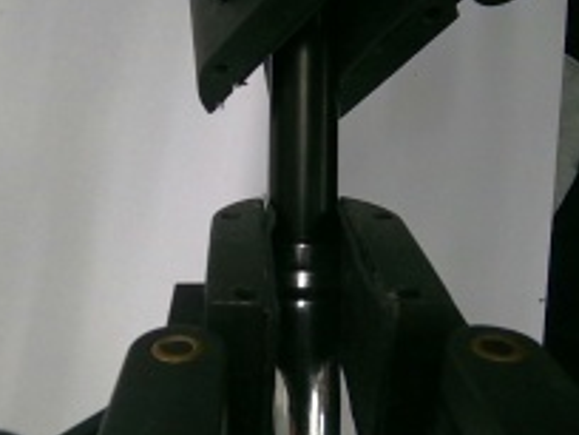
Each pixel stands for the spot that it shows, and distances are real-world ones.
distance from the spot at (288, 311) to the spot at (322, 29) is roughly 4.4 cm
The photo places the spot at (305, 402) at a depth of 8.8 cm.
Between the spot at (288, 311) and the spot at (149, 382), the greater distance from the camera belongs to the spot at (288, 311).
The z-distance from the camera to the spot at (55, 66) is 19.6 cm.
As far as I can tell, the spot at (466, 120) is 22.3 cm from the camera.
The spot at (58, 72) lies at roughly 19.6 cm from the camera.
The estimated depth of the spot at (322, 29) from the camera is 9.8 cm.
